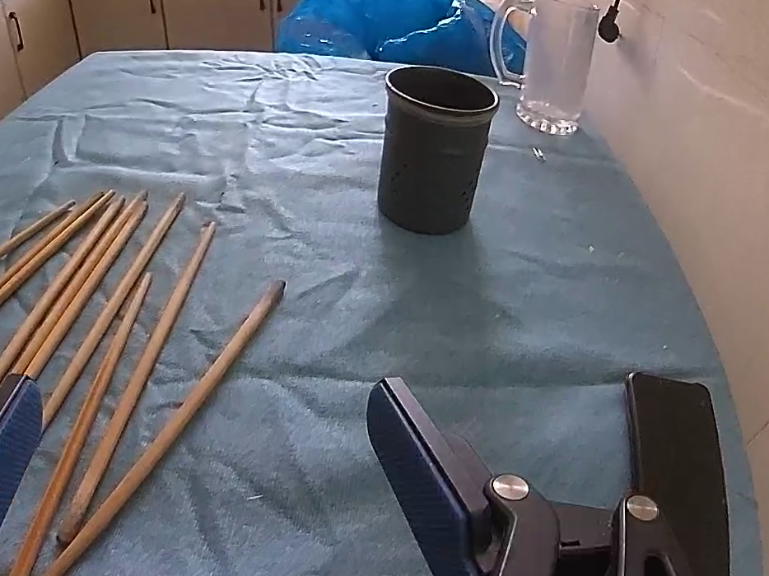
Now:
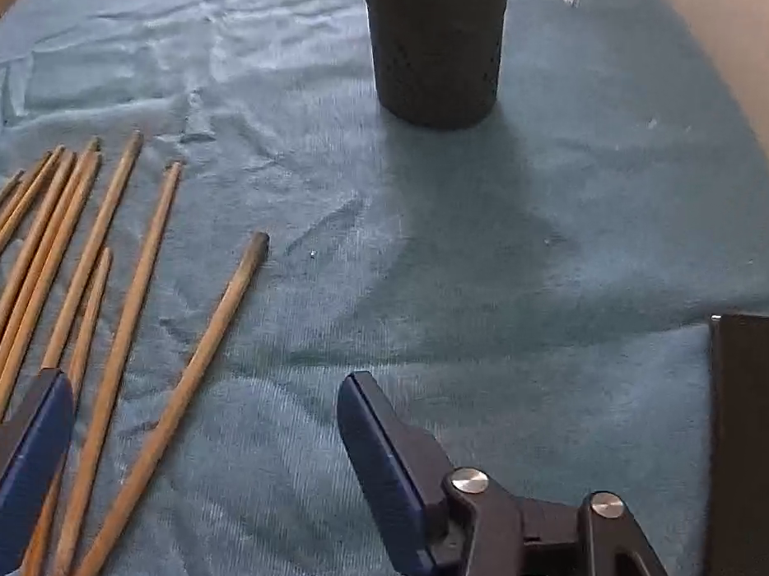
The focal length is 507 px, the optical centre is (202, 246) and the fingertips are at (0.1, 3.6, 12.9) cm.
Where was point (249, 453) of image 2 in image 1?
[259, 432]
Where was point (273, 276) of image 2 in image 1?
[286, 312]
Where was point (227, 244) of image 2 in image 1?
[250, 286]
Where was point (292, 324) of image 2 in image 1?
[298, 346]
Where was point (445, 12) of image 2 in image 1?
[442, 139]
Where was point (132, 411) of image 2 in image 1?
[160, 393]
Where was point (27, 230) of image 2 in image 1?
[74, 248]
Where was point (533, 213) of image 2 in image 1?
[489, 298]
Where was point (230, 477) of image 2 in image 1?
[242, 448]
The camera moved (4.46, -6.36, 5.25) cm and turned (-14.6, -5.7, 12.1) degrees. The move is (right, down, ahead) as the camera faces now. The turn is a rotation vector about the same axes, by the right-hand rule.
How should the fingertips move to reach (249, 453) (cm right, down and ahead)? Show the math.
In image 1: (259, 432)
Lens distortion: small
Without the rotation = (259, 432) rotated by (14.6, 5.7, -12.1) degrees = (330, 278)
Parallax in y = 278 - 453 = -175 px
Pixels from centre = 278 - 246 = 32 px
Depth = (focal length * move down - pixels from centre * move ahead) / parallax = (507 * (-6.36) - 32 * 5.25) / (-175) = (-3224.52 - 168) / (-175) = -3392.52 / (-175) = 19.4 cm
Right of the camera ≈ 1.9 cm
Down from the camera ≈ 8.4 cm
From the fingertips = (right, down, depth) - fingertips = (1.9, 8.4, 19.4) - (0.1, 3.6, 12.9) = (1.8, 4.8, 6.5) cm
Would the fingertips close on that exact spot? no
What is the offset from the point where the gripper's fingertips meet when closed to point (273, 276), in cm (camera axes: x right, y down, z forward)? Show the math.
In image 1: (286, 312)
Lens distortion: small
Without the rotation = (286, 312) rotated by (14.6, 5.7, -12.1) degrees = (338, 158)
Parallax in y = 158 - 276 = -118 px
Pixels from centre = 158 - 246 = -88 px
Depth = (focal length * move down - pixels from centre * move ahead) / parallax = (507 * (-6.36) - (-88) * 5.25) / (-118) = (-3224.52 - (-462)) / (-118) = -2762.52 / (-118) = 23.4 cm
Right of the camera = (x - centre x) * depth / focal length = (273 - 202) * 23.4 / 507 = 3.3 cm
Down from the camera = (y - centre y) * depth / focal length = (276 - 246) * 23.4 / 507 = 1.4 cm
From the fingertips = (right, down, depth) - fingertips = (3.3, 1.4, 23.4) - (0.1, 3.6, 12.9) = (3.2, -2.2, 10.5) cm
Would the fingertips close on that exact spot? no
